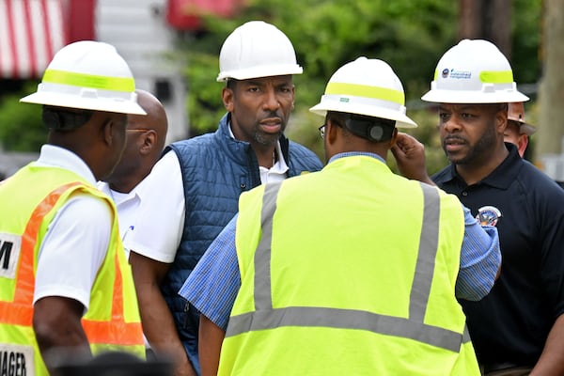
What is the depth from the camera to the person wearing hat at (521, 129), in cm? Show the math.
Edge pixels: (510, 103), (523, 157)
Actual size parallel to the image plane ≈ 27.4 cm
Apparent size = √((523 - 510)² + (157 - 103)²) = 56 px
Focal length ≈ 2460 px
Distance = focal length · actual size / apparent size = 2460 · 27.4 / 56 = 1203.6 cm
